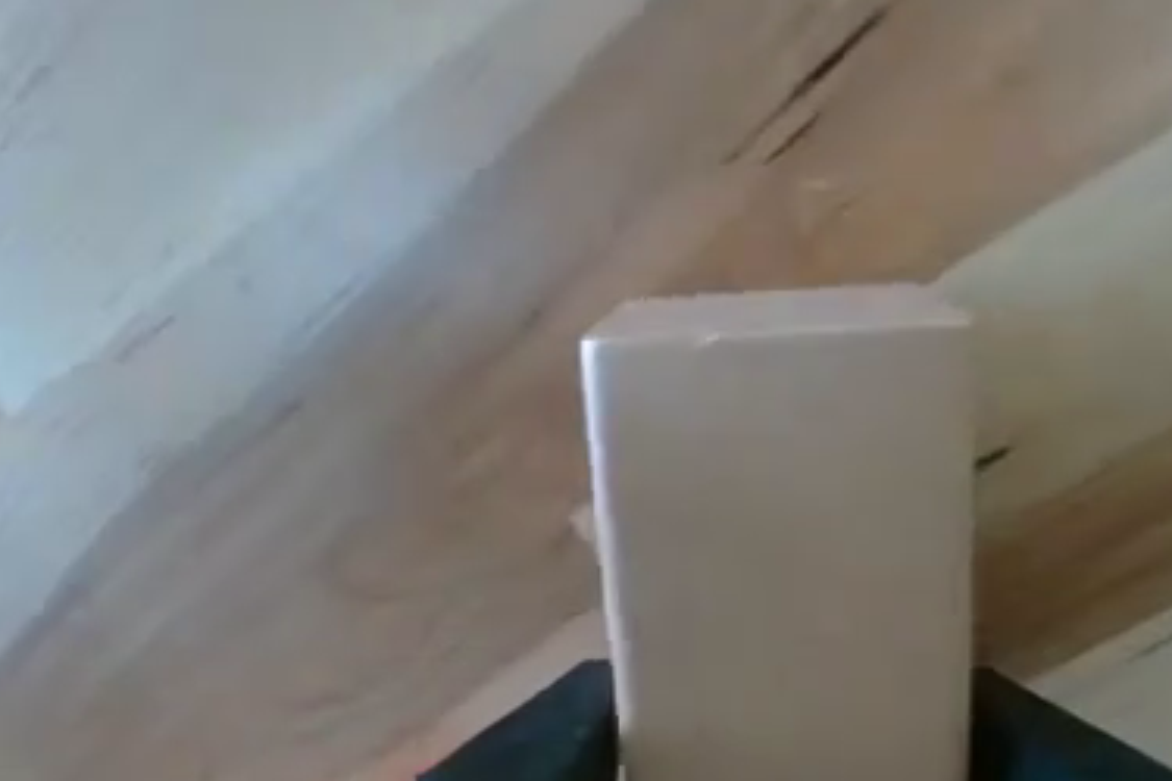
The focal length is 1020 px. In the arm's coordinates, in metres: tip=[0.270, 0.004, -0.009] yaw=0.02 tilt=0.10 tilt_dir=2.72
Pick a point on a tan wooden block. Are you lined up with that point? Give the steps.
Tan wooden block: at (786, 595)
Where the gripper would land: (795, 713)
Gap right in the picture ≈ -0.001 m
Gap up in the picture ≈ 0.021 m
Picture right, in the arm's axes = (cos(yaw), sin(yaw)) = (cos(0.02), sin(0.02)) = (1.000, 0.020)
Picture up, in the arm's axes = (-sin(yaw), cos(yaw)) = (-0.020, 1.000)
Move = gap right * picture right + gap up * picture up = -0.001 * (1.000, 0.020) + 0.021 * (-0.020, 1.000) = (-0.001, 0.021) m
Target = tip + move = (0.270, 0.004) + (-0.001, 0.021) = (0.269, 0.025) m
Distance to move = sqrt((-0.001)^2 + 0.021^2) = 0.021 m
Lined up (within 0.02 m)? 0.021 >= 0.02, so no
